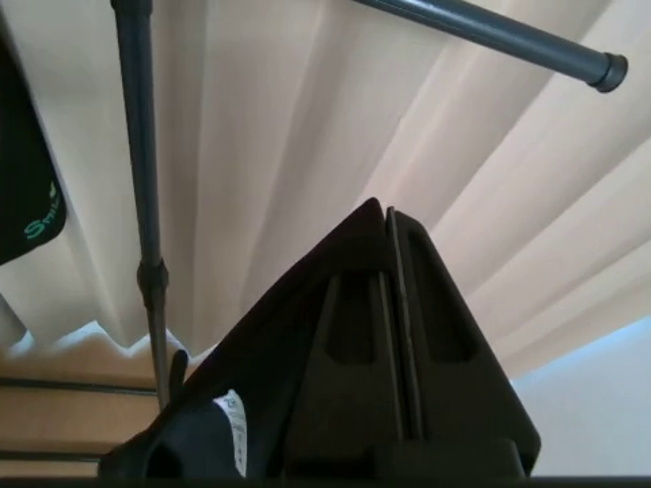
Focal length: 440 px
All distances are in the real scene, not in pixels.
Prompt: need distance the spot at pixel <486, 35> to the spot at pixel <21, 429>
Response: They're about 130.6 centimeters apart.

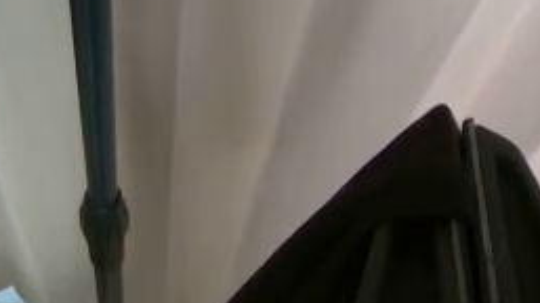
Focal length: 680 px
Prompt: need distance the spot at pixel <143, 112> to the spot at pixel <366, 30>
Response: They're about 25.8 centimeters apart.

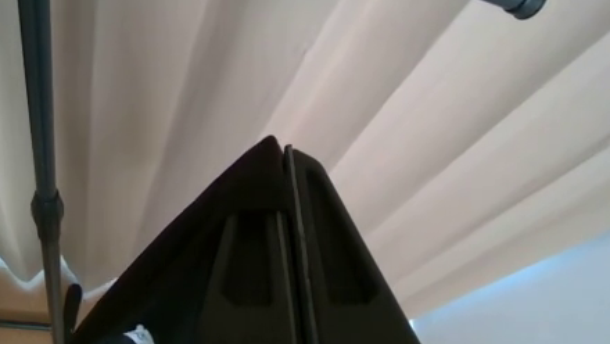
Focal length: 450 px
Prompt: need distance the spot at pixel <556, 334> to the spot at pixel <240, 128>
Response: They're about 85.1 centimeters apart.

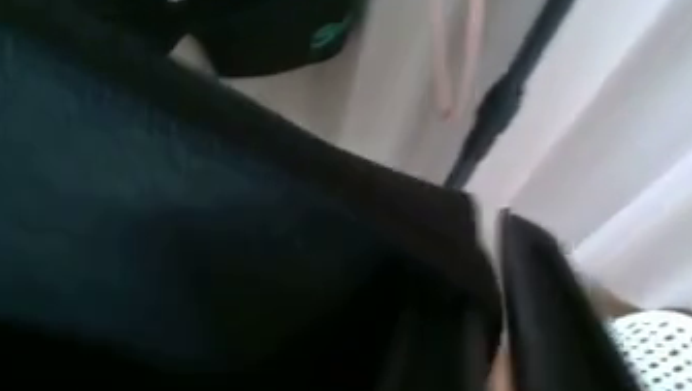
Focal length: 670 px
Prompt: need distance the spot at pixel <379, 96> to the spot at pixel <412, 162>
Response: They're about 18.7 centimeters apart.

